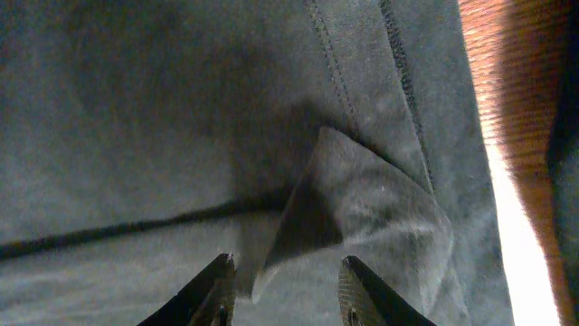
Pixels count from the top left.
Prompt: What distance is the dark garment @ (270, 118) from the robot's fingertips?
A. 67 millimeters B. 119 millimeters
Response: A

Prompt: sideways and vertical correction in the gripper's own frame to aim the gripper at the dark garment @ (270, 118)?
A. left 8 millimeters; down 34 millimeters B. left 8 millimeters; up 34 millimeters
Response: B

